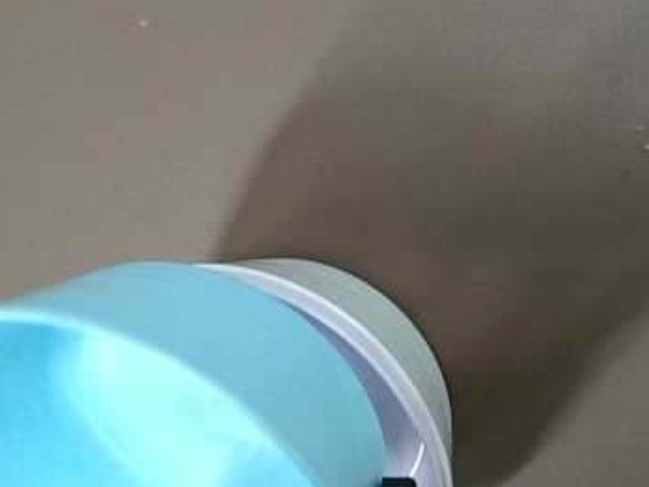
From the camera's viewpoint, is pixel x=491, y=338 closer in than pixel x=28, y=81? Yes or no?
=> Yes
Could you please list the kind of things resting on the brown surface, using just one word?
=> Bowls
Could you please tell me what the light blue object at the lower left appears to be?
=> It appears to be a light blue bowl or cup.
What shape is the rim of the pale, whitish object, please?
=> Round and curved
Need depth of pixel x=116, y=484 from the camera. (Unit: cm)
=> Pixel x=116, y=484 appears at a camera distance of 19.9 centimeters.
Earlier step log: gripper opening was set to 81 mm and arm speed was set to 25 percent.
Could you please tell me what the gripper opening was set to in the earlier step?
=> 81 mm
the light sky-blue plastic bowl seen at x=96, y=456 vs pixel x=161, y=166, which is further away
=> Of the two, the light sky-blue plastic bowl seen at x=96, y=456 and pixel x=161, y=166, the farther is pixel x=161, y=166.
